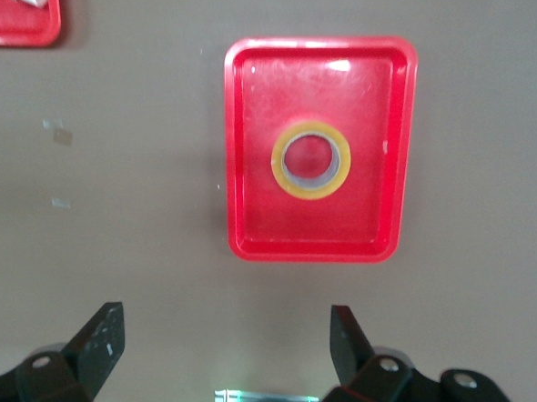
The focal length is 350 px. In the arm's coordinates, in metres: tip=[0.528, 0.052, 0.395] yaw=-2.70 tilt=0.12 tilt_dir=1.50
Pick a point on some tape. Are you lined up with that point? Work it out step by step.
Tape: at (310, 188)
Going straight down, the gripper lands at: (259, 166)
Gap right in the image: about 0.076 m
Gap up in the image: about -0.022 m
Image right, in the arm's axes = (cos(yaw), sin(yaw)) = (cos(-2.70), sin(-2.70)) = (-0.904, -0.427)
Image up, in the arm's axes = (-sin(yaw), cos(yaw)) = (0.427, -0.904)
Move = gap right * image right + gap up * image up = 0.076 * (-0.904, -0.427) + (-0.022) * (0.427, -0.904) = (-0.078, -0.013) m
Target = tip + move = (0.528, 0.052) + (-0.078, -0.013) = (0.450, 0.039) m
Distance to move = sqrt((-0.078)^2 + (-0.013)^2) = 0.079 m
Lined up (within 0.02 m)? 0.079 >= 0.02, so no
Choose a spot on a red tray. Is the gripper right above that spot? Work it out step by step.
Red tray: at (340, 92)
Going straight down, the gripper lands at: (259, 166)
Gap right in the image: about 0.121 m
Gap up in the image: about 0.112 m
Image right, in the arm's axes = (cos(yaw), sin(yaw)) = (cos(-2.70), sin(-2.70)) = (-0.904, -0.427)
Image up, in the arm's axes = (-sin(yaw), cos(yaw)) = (0.427, -0.904)
Move = gap right * image right + gap up * image up = 0.121 * (-0.904, -0.427) + 0.112 * (0.427, -0.904) = (-0.062, -0.153) m
Target = tip + move = (0.528, 0.052) + (-0.062, -0.153) = (0.466, -0.101) m
Distance to move = sqrt((-0.062)^2 + (-0.153)^2) = 0.165 m
Lined up (within 0.02 m)? 0.165 >= 0.02, so no
